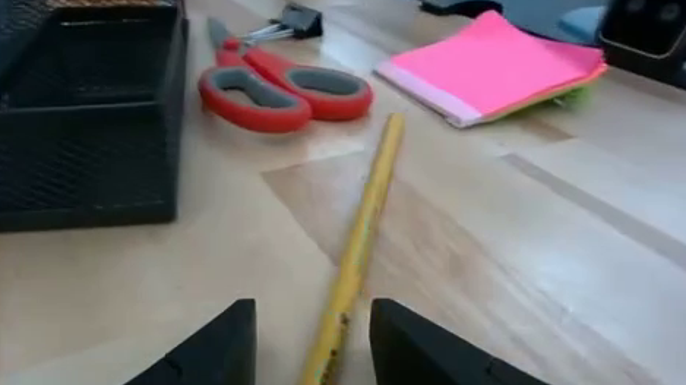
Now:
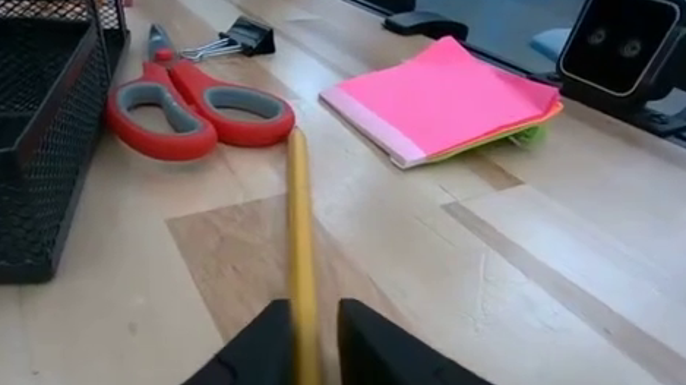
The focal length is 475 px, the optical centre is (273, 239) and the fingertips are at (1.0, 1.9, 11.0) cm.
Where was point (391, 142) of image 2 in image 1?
[447, 106]
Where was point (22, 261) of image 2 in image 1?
[155, 201]
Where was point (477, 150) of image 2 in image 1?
[527, 110]
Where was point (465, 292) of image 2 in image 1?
[533, 223]
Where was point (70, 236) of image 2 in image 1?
[180, 188]
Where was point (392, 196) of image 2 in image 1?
[452, 151]
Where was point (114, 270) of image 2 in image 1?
[227, 213]
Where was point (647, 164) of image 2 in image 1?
out of view
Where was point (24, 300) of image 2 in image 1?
[156, 237]
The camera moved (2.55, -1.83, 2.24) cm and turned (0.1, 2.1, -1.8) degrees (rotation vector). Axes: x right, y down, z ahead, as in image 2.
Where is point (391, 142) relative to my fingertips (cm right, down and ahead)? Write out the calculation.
Same point in image 1: (447, 106)
Lens distortion: small
Corrected for the turn = (447, 106) rotated by (-0.1, -2.1, 1.8) degrees = (431, 114)
Shift in x = 431 - 391 = 40 px
Pixels from centre = 431 - 273 = 158 px
Depth = (focal length · move right - pixels from centre · move ahead) / shift = (475 · 2.55 - 158 · 2.24) / 40 = (1211.25 - 353.92) / 40 = 857.33 / 40 = 21.4 cm
Right of the camera = (x - centre x) · depth / focal length = (391 - 273) · 21.4 / 475 = 5.3 cm
Down from the camera = (y - centre y) · depth / focal length = (142 - 239) · 21.4 / 475 = -4.4 cm
From the fingertips = (right, down, depth) - fingertips = (5.3, -4.4, 21.4) - (1.0, 1.9, 11.0) = (4.3, -6.3, 10.4) cm
If I closed now, would that point be between the fingertips? no
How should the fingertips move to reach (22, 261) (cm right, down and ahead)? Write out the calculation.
Same point in image 1: (155, 201)
Lens distortion: small
Corrected for the turn = (155, 201) rotated by (-0.1, -2.1, 1.8) degrees = (138, 197)
Shift in x = 138 - 22 = 116 px
Pixels from centre = 138 - 273 = -135 px
Depth = (focal length · move right - pixels from centre · move ahead) / shift = (475 · 2.55 - (-135) · 2.24) / 116 = (1211.25 - (-302.4)) / 116 = 1513.65 / 116 = 13.0 cm
Right of the camera = (x - centre x) · depth / focal length = (22 - 273) · 13.0 / 475 = -6.9 cm
Down from the camera = (y - centre y) · depth / focal length = (261 - 239) · 13.0 / 475 = 0.6 cm
From the fingertips = (right, down, depth) - fingertips = (-6.9, 0.6, 13.0) - (1.0, 1.9, 11.0) = (-7.9, -1.3, 2.0) cm
If I closed now, would that point be between the fingertips? no
